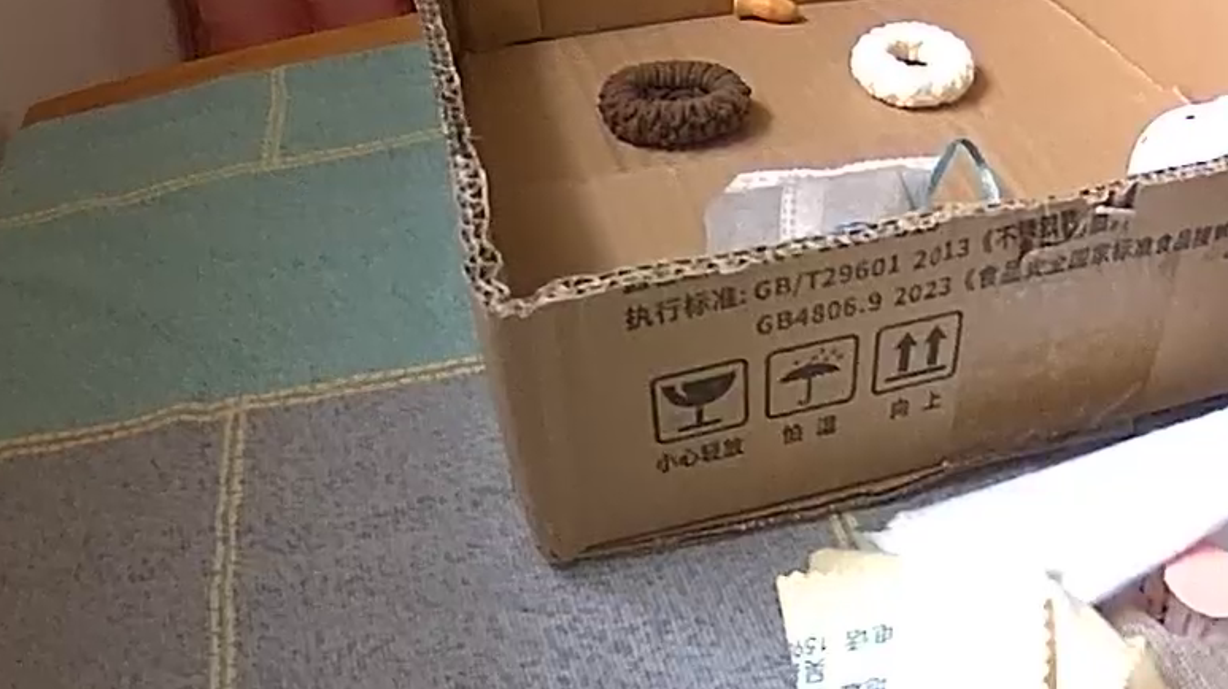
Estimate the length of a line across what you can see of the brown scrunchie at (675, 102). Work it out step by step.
True size ≈ 5.0 cm
Opposite edges: (598, 105), (756, 105)
Size in pixels = 756 − 598 = 158 px
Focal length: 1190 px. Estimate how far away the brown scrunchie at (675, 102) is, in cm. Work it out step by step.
Distance from the camera = focal length × true size ÷ size in pixels = 1190 × 5.0 ÷ 158 = 37.7 cm
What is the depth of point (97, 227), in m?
0.388
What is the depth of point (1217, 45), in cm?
33.3
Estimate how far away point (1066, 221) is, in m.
0.228
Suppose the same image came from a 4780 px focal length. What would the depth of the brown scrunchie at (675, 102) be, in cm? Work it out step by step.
Distance from the camera = focal length × true size ÷ size in pixels = 4780 × 5.0 ÷ 158 = 151.3 cm
